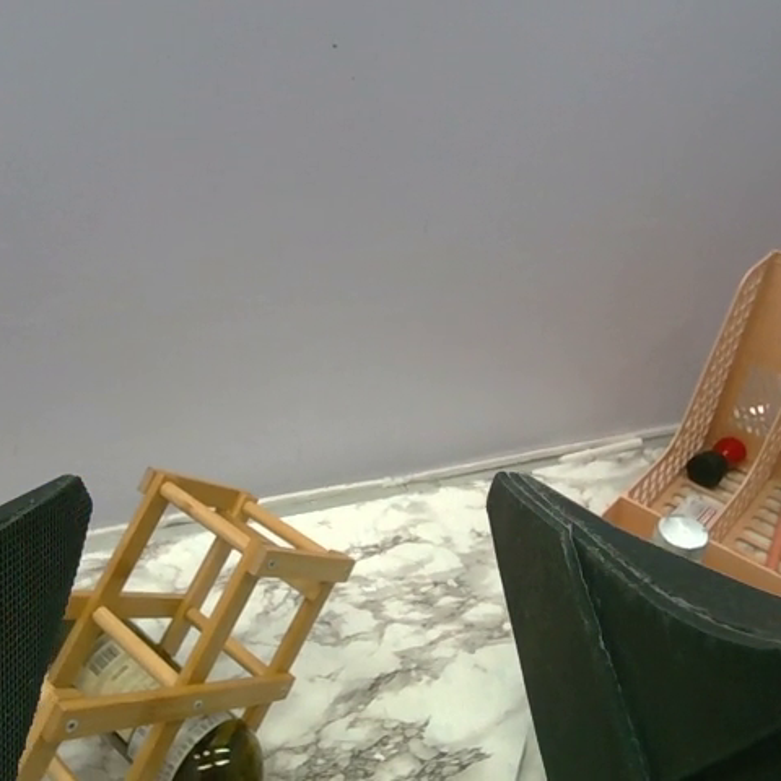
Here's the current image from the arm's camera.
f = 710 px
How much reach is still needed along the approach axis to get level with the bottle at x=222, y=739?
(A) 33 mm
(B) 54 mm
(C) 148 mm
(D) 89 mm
B
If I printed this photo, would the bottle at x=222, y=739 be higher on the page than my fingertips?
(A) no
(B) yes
A
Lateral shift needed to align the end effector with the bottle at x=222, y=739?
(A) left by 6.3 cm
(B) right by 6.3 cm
A
